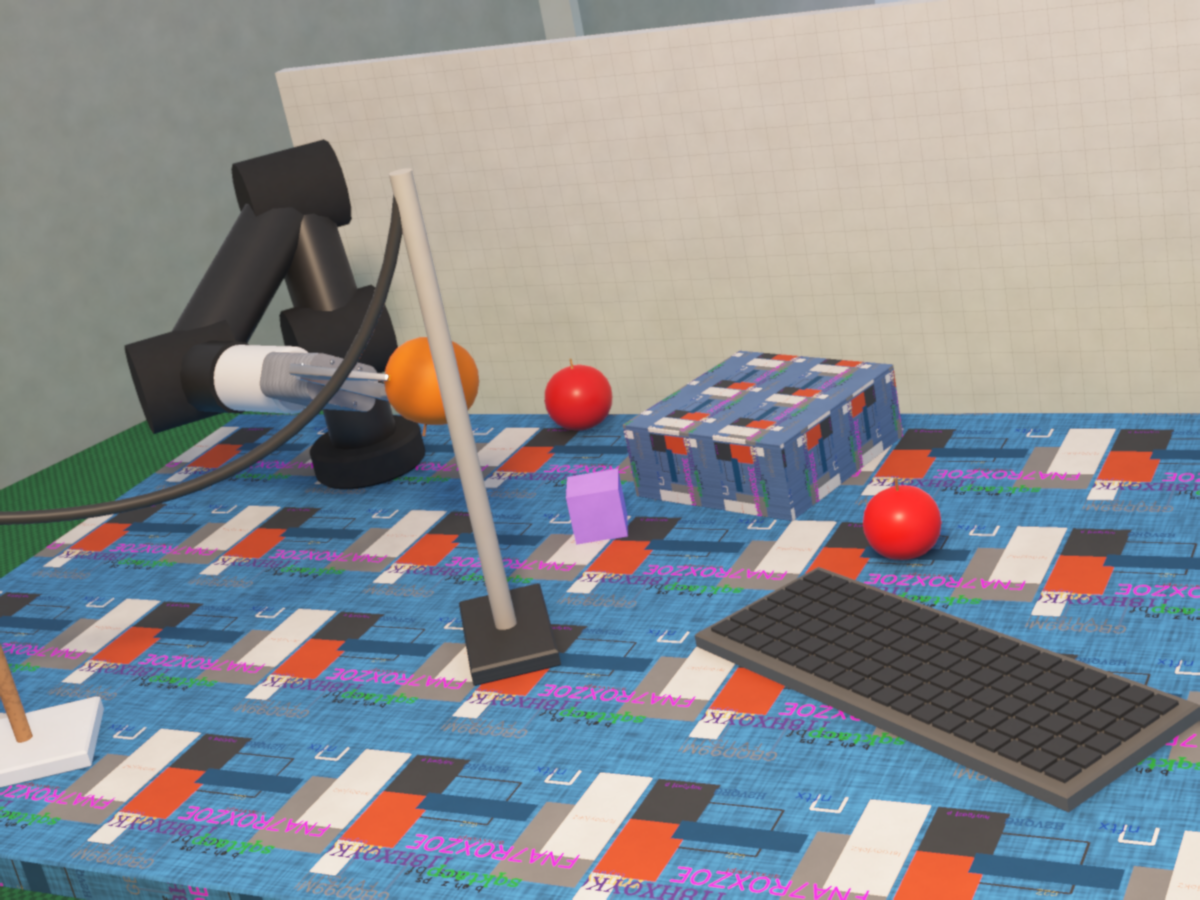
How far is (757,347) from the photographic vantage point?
2.06m

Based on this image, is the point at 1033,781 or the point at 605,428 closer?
the point at 1033,781

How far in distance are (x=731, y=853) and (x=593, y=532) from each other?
1.647ft

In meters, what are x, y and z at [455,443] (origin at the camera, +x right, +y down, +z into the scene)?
(-0.110, -0.005, 1.402)

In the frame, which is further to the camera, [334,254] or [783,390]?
[334,254]

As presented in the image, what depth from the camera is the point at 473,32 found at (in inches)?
202.72

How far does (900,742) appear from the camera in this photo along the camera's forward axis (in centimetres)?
123.1

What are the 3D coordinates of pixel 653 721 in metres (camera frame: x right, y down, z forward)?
(0.038, 0.194, 1.316)

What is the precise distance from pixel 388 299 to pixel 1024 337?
0.78 metres

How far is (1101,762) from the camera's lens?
1.14 m

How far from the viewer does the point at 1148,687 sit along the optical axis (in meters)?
1.21

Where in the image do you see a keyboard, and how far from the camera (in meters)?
(952,685), 1.254 meters

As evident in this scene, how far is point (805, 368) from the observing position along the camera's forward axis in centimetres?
170.4

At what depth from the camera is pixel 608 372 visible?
7.104ft

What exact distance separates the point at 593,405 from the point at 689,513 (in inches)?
9.51

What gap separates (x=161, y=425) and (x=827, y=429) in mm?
612

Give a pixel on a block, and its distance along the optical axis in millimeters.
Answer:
(596,506), 1603 millimeters

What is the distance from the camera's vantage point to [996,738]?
1.18 metres

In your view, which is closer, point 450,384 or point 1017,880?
point 1017,880
